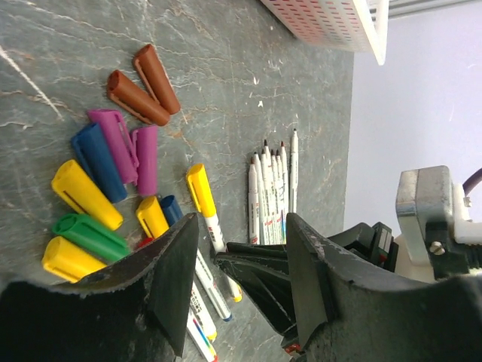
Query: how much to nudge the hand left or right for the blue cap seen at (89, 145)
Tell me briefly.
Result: It's 7.3 centimetres to the left.
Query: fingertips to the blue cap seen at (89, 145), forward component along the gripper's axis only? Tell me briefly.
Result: 2.3 centimetres along the approach axis.
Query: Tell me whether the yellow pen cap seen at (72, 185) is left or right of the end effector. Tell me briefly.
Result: Hmm, left.
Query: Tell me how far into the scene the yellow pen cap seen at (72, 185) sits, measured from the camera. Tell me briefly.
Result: About 13.3 centimetres.
